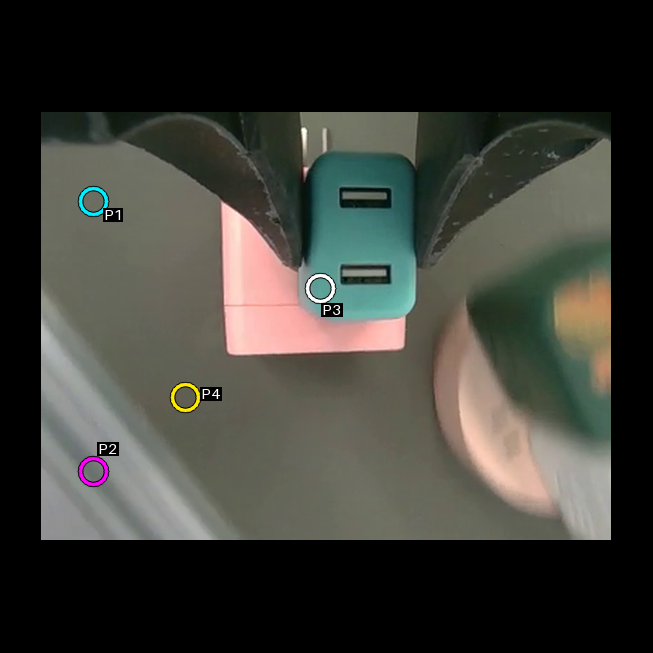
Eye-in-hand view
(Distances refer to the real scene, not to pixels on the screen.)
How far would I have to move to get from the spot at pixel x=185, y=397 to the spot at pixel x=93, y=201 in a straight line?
8.6 centimetres

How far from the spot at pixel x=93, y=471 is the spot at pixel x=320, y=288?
16.9 centimetres

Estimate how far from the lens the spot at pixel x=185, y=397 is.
23.1 centimetres

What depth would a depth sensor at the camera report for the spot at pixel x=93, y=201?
21.9 centimetres

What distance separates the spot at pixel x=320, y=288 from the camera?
12.7 centimetres

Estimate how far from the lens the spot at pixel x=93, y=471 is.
24.2 centimetres

